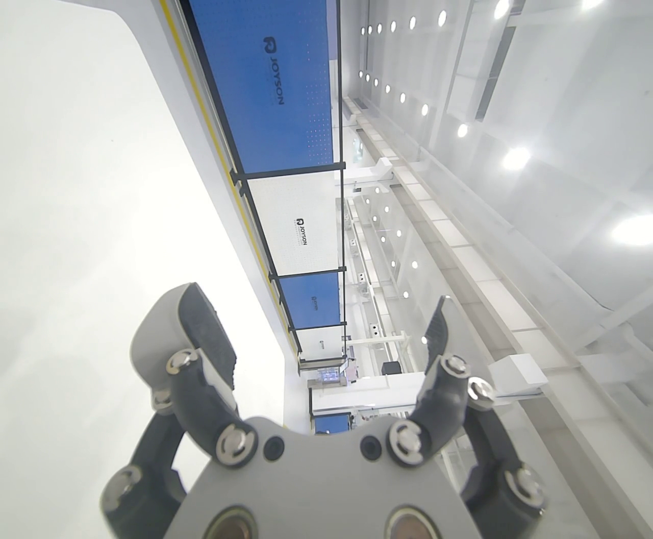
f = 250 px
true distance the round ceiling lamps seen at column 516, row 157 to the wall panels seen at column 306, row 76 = 3.2 m.
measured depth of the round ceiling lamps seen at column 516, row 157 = 3.2 m.
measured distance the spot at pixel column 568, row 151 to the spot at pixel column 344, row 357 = 4.1 m.
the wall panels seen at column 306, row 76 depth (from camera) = 1.7 m.
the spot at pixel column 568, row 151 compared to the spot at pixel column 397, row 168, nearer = The spot at pixel column 568, row 151.
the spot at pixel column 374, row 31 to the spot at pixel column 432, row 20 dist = 2.9 m.
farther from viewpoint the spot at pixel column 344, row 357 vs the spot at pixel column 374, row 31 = The spot at pixel column 374, row 31.
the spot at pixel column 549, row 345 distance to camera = 3.2 m.
